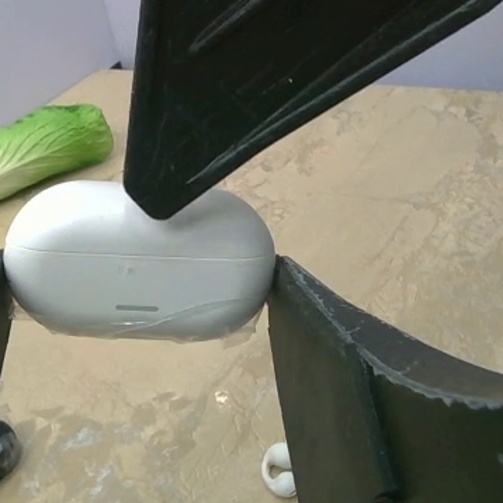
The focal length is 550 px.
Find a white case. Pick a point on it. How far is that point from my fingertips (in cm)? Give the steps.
Where the fingertips would meet: at (140, 273), depth ≈ 14.8 cm
White case: at (134, 242), depth ≈ 12.6 cm
Forward = object depth - fingertip depth = 12.6 - 14.8 = -2.2 cm
Right of the fingertips ≈ 0.0 cm
Down from the fingertips ≈ -1.1 cm
Straight-line distance = √(forward² + right² + down²) = √((-2.2)² + 0.0² + (-1.1)²) = 2.5 cm
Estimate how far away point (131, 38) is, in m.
0.94
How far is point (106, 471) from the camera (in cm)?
33.7
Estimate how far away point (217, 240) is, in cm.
12.8
